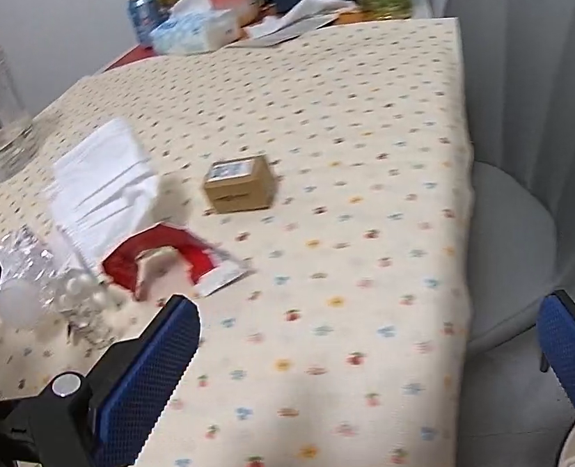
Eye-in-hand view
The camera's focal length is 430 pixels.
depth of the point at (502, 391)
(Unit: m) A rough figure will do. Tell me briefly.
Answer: The depth is 0.84 m.
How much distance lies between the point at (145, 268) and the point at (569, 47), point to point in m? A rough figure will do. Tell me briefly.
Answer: Around 0.64 m.
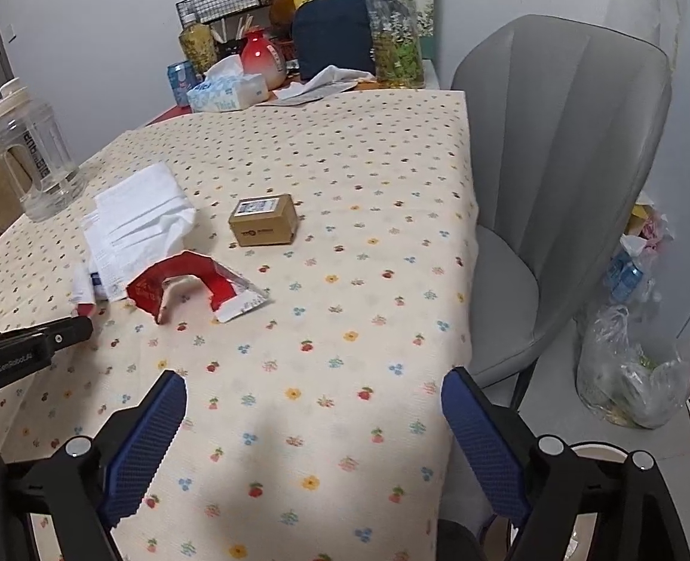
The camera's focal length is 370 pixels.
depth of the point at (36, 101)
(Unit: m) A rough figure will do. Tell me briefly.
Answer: The depth is 0.35 m.
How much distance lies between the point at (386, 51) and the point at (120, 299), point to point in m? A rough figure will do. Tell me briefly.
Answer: Around 0.57 m.
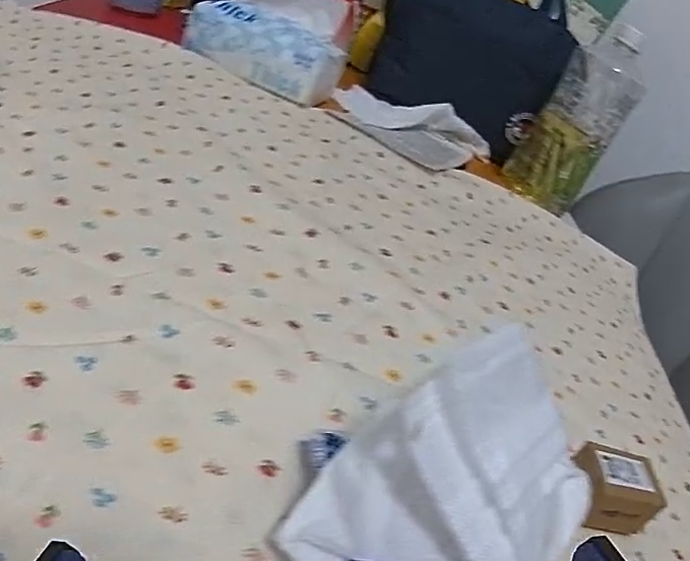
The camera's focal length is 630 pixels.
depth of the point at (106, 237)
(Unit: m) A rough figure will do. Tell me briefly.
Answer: The depth is 0.28 m.
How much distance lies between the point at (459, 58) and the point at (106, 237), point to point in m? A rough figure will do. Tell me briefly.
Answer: Around 0.51 m.
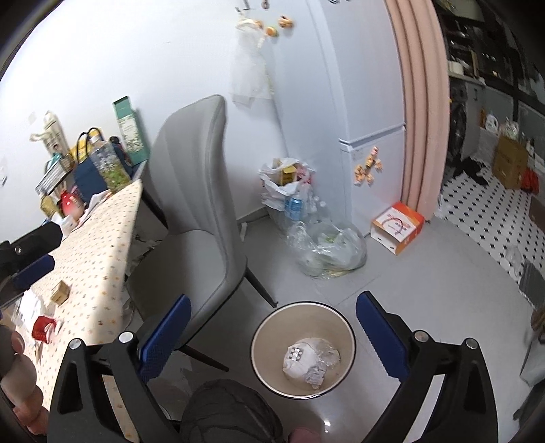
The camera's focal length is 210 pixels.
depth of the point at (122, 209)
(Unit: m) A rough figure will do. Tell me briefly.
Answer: The depth is 0.45 m.
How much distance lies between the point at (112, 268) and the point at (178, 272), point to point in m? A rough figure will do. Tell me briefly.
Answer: Around 0.38 m.
